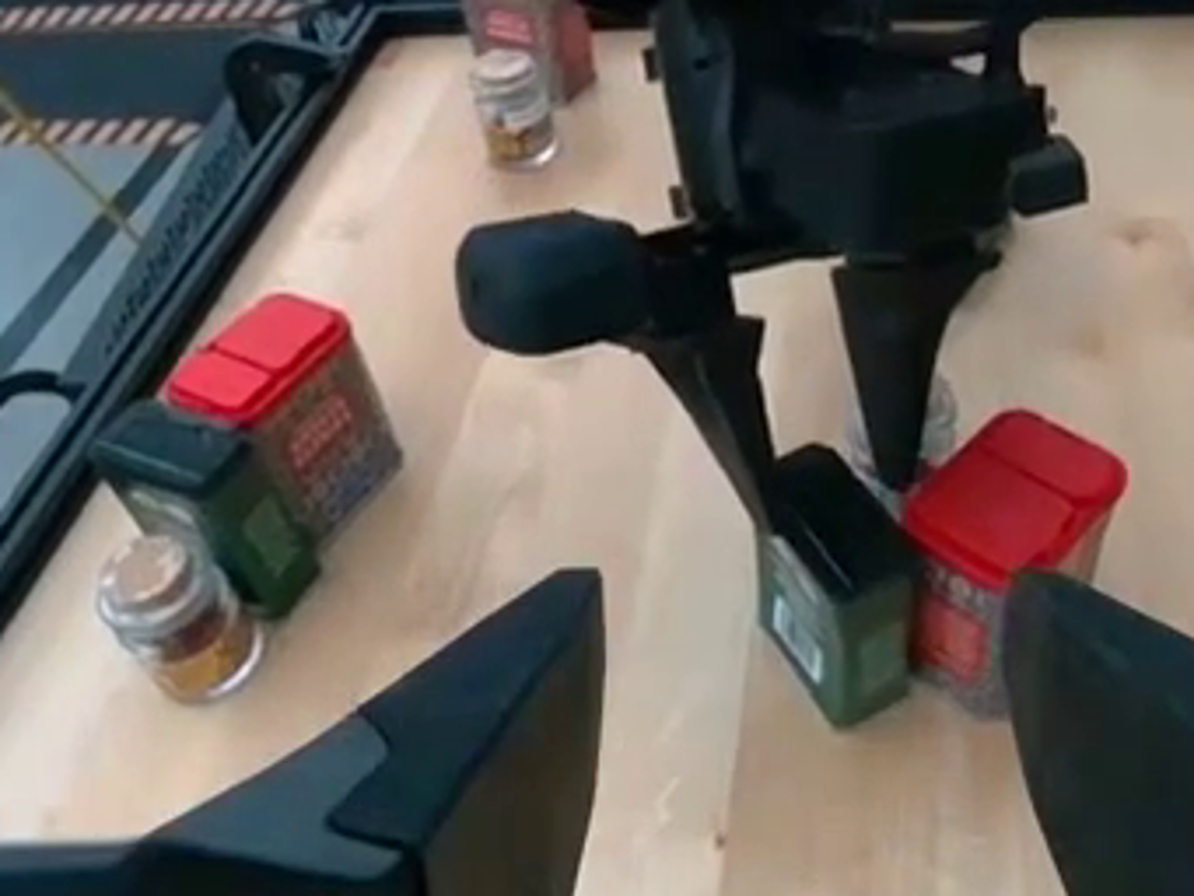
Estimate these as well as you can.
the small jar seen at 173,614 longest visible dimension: 6.6 centimetres
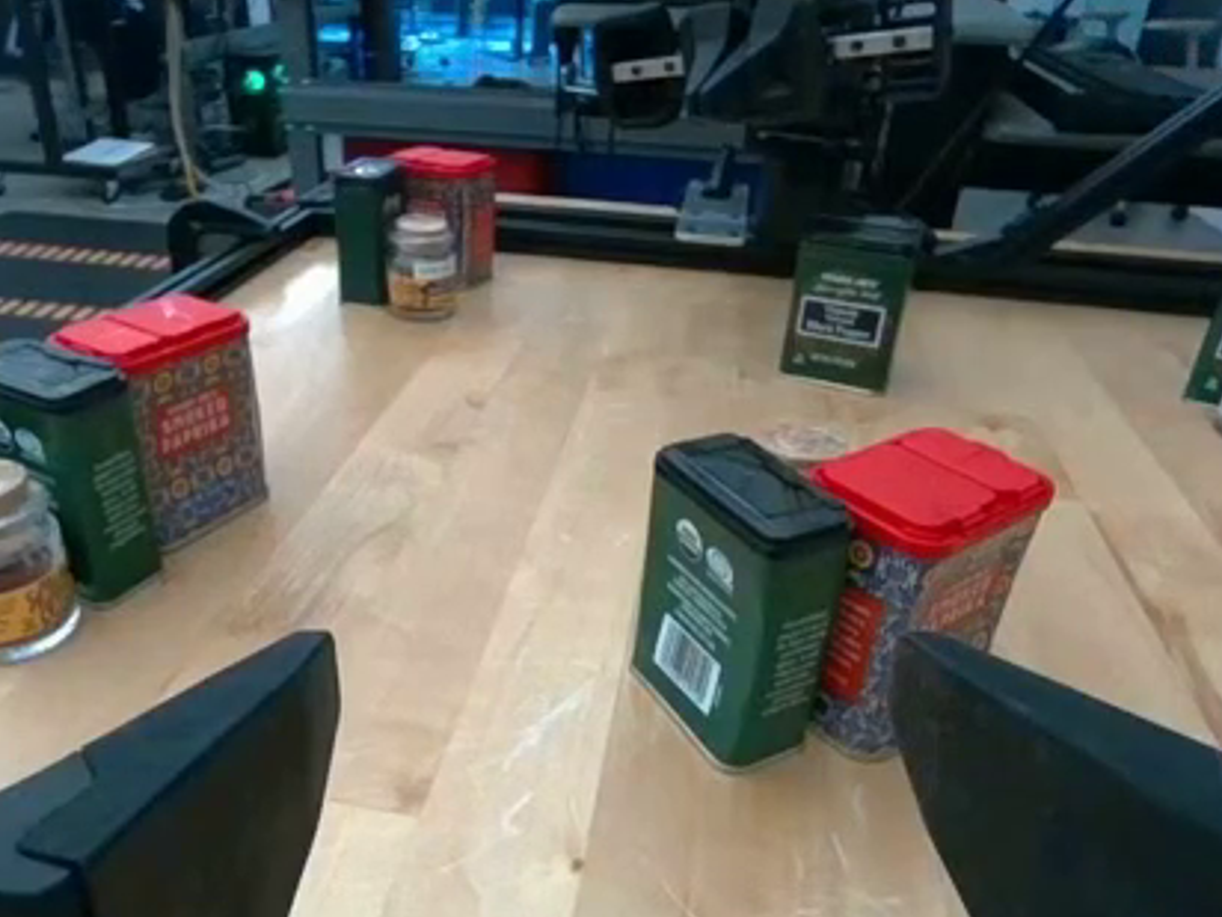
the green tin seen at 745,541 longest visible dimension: 9.3 centimetres
